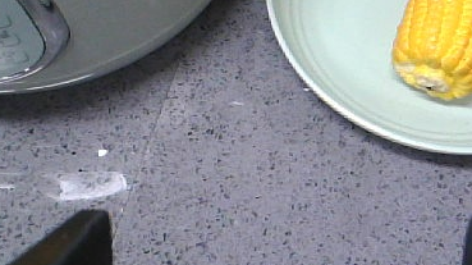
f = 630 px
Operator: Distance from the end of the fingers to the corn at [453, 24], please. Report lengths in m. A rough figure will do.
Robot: About 0.21 meters.
